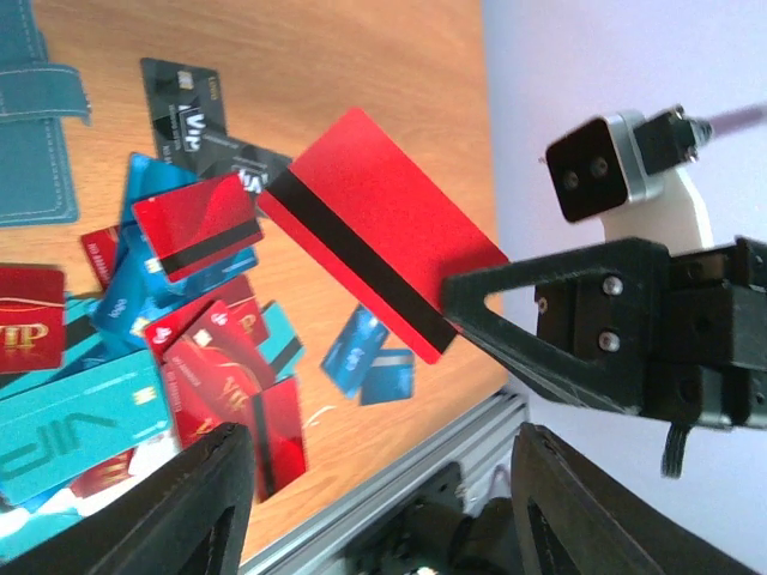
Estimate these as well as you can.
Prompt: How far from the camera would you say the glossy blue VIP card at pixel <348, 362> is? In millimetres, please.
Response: 434 millimetres

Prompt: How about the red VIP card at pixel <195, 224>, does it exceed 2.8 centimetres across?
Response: Yep

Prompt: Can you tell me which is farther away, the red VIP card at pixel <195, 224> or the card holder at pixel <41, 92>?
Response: The red VIP card

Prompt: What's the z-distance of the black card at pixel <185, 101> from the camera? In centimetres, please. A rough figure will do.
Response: 31 centimetres

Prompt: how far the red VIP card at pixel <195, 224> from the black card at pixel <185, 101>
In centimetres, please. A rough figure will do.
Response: 8 centimetres

